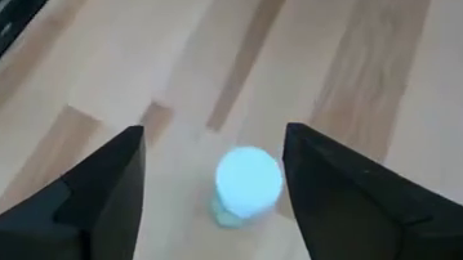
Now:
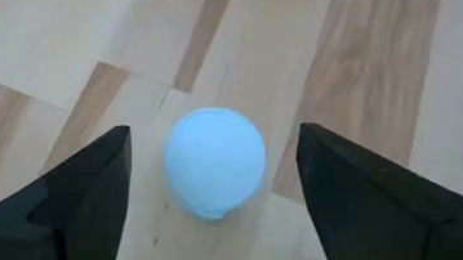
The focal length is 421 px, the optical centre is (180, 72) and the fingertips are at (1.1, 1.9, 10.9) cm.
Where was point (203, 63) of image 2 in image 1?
[230, 110]
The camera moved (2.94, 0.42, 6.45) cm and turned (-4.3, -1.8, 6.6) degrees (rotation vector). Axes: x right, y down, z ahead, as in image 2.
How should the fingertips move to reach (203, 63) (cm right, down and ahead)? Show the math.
Same point in image 1: (230, 110)
Lens distortion: small
With the camera's turn undone = (230, 110) rotated by (4.3, 1.8, -6.6) degrees = (245, 72)
Disparity in x = 245 − 203 = 42 px
Pixels from centre = 245 − 180 = 65 px
Depth = (focal length × move right − pixels from centre × move ahead) / disparity = (421 × 2.94 − 65 × 6.45) / 42 = (1237.74 − 419.25) / 42 = 818.49 / 42 = 19.5 cm
Right of the camera = (x − centre x) × depth / focal length = (203 − 180) × 19.5 / 421 = 1.1 cm
Down from the camera = (y − centre y) × depth / focal length = (63 − 72) × 19.5 / 421 = -0.4 cm
Offset = (right, down, depth) − fingertips = (1.1, -0.4, 19.5) − (1.1, 1.9, 10.9) = (0.0, -2.3, 8.6) cm
Between the fingers? no
